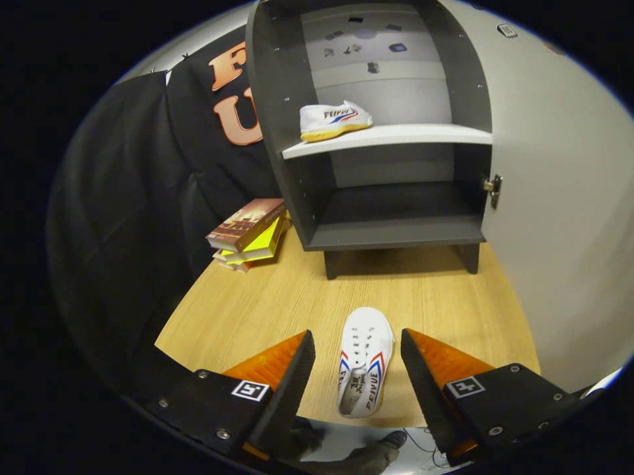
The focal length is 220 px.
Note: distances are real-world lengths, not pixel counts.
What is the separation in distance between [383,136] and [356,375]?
39.3cm

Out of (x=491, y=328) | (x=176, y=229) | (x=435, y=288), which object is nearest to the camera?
(x=491, y=328)

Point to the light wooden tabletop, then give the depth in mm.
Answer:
(241, 311), 503 mm

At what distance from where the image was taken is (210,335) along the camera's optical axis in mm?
461

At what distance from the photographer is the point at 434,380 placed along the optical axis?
0.220 ft

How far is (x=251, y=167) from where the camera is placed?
908mm

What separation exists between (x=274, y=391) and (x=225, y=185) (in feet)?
3.59

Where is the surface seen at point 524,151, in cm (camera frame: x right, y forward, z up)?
(22.8, 14.1, 12.3)

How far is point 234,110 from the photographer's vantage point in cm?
73.3

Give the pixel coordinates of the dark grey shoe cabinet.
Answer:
(386, 132)

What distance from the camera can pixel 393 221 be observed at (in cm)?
41.6

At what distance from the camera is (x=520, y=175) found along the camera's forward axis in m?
0.16

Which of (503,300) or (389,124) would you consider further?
(389,124)

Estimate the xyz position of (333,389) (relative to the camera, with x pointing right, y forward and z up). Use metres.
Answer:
(0.011, 0.282, -0.297)

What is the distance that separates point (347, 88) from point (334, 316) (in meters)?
0.64

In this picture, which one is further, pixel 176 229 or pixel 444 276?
pixel 176 229

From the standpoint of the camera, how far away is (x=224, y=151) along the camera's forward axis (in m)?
0.88

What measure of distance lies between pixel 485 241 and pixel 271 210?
58.2 centimetres

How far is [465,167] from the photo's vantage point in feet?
1.28
